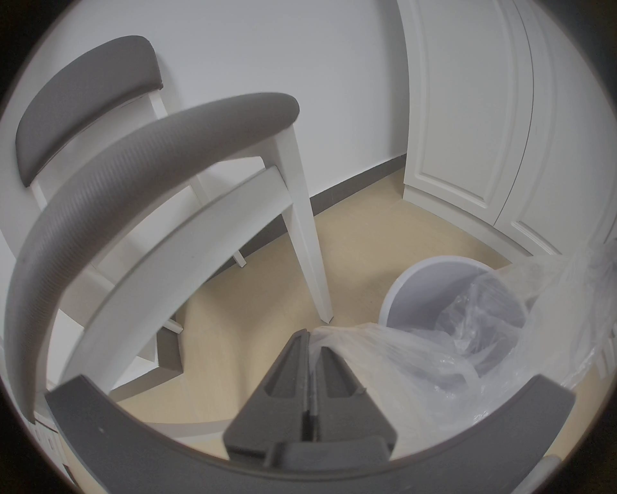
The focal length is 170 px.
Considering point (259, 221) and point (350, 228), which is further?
point (350, 228)

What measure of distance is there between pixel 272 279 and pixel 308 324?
19.5cm

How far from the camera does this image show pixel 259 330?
1.362ft

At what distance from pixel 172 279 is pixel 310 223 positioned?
146 mm

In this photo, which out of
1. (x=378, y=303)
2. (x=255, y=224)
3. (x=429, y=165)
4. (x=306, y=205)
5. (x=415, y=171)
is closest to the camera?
(x=255, y=224)

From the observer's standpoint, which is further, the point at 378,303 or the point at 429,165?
the point at 429,165

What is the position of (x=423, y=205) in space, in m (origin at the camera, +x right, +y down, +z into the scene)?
(0.499, -0.183, 0.621)

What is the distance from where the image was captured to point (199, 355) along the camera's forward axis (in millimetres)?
377

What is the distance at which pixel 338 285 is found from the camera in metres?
0.47

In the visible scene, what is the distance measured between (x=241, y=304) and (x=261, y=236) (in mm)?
265

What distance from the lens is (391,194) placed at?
752 mm

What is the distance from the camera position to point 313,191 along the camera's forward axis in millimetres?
670

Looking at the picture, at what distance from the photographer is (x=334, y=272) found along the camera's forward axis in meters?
0.51

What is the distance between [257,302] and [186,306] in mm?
303

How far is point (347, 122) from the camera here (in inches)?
22.15

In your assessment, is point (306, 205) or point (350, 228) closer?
point (306, 205)

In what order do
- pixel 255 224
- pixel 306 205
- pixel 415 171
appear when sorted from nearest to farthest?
pixel 255 224 → pixel 306 205 → pixel 415 171

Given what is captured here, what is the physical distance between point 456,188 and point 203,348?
3.214 ft

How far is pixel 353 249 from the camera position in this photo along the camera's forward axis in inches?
21.91

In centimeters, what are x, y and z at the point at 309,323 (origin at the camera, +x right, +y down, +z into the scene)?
(0.3, 19.6, 40.8)

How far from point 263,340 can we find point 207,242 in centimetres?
38.8

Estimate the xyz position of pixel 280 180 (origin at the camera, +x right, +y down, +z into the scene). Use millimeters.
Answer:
(-25, -58, 137)

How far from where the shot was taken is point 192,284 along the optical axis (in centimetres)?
9.9
